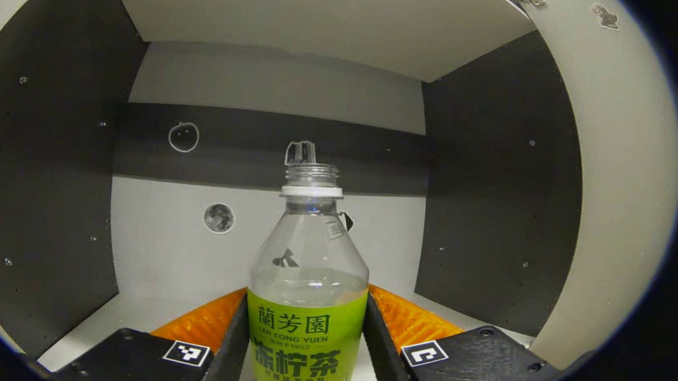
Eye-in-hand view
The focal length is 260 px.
- the point at (362, 228) z distance from camera: 372 millimeters
- the point at (398, 70) → the point at (388, 166) length: 180 millimeters
- depth of the point at (388, 166): 384 millimeters
